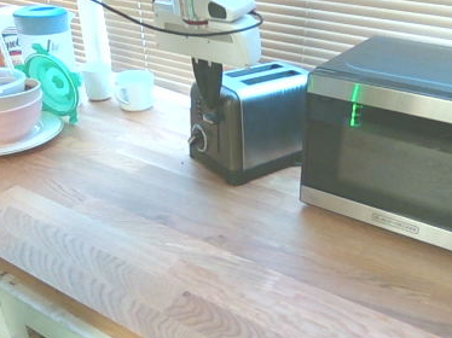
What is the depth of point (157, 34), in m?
0.81
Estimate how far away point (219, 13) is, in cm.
69.5
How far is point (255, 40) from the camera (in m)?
0.72
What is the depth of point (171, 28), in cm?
78.9
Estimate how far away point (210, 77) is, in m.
0.81
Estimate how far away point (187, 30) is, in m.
0.77
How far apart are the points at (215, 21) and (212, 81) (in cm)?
12.2
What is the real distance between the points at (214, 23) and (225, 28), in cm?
1.8
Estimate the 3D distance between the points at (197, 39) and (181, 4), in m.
0.07
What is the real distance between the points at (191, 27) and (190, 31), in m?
0.009
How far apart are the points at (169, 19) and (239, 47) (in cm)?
14.2
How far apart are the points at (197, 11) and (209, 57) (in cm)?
8.6
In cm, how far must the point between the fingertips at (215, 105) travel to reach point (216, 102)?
1.9
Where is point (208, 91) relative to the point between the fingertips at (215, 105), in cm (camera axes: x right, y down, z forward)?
-1.0, -2.1, -2.6
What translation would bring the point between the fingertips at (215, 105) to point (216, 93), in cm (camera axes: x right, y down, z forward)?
0.5, -1.6, -3.1
